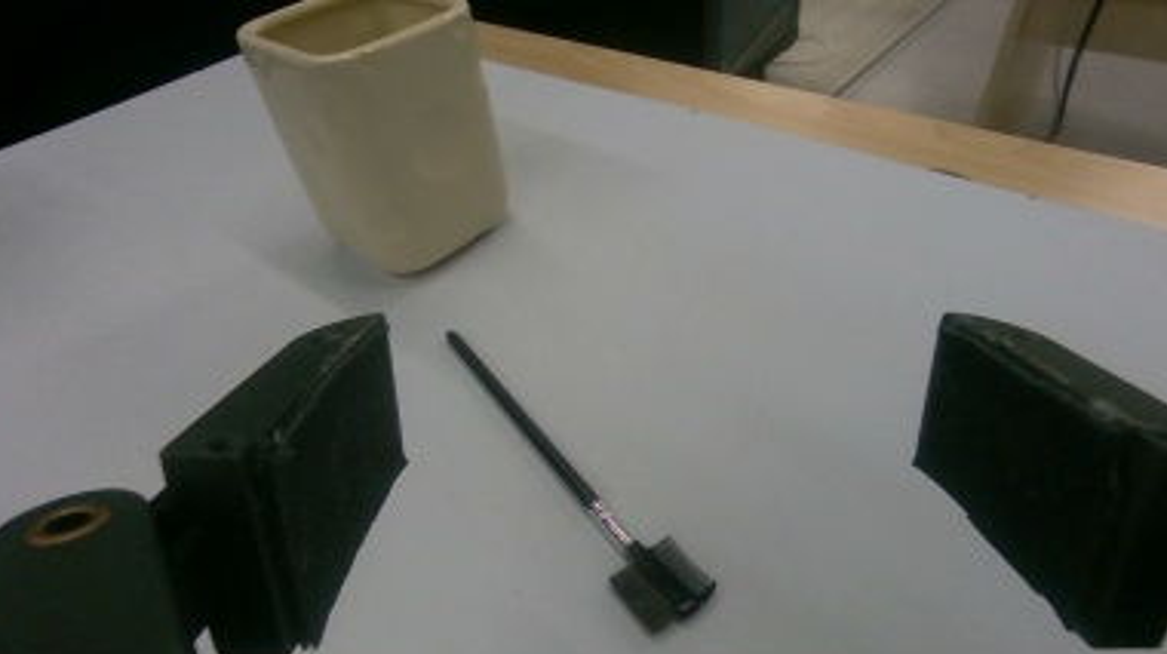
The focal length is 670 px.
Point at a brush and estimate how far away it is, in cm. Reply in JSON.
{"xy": [661, 584], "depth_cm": 20.6}
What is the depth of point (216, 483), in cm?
6.6
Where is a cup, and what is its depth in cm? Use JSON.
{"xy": [363, 66], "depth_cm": 25.6}
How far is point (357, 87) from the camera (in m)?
0.259
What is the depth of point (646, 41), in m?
1.521
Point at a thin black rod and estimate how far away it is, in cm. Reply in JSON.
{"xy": [548, 452], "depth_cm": 24.5}
